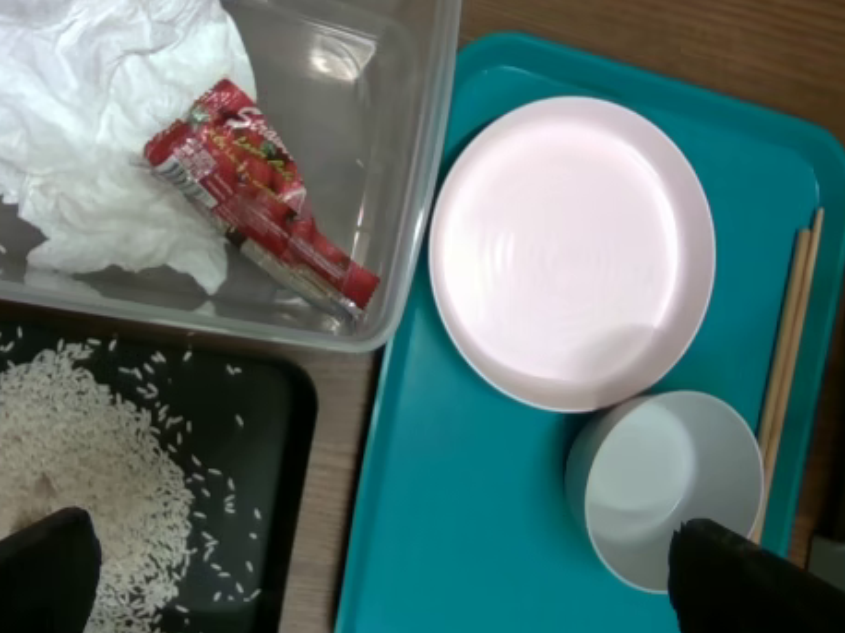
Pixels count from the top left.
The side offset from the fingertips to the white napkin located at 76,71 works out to 15 centimeters to the left.
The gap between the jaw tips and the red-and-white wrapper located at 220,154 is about 25 centimeters.
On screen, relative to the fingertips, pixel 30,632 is lower.
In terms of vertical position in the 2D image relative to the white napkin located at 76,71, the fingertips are further down.
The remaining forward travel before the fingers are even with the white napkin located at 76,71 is 24 centimeters.
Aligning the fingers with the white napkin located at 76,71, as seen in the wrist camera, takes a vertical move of 6 centimeters up.
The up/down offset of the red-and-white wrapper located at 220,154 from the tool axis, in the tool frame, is 2 centimeters up.
